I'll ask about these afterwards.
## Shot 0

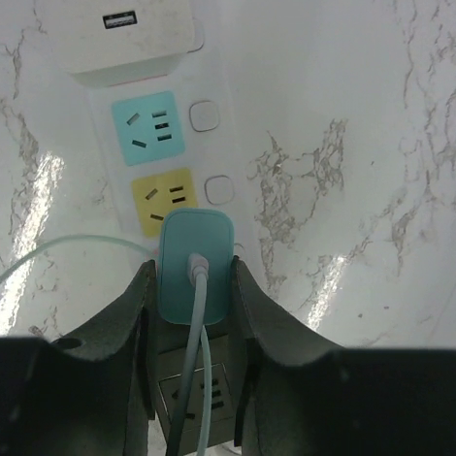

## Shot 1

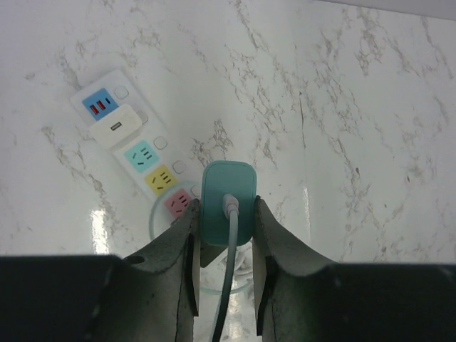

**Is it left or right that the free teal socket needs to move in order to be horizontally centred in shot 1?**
right

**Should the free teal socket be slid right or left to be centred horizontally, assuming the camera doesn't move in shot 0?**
right

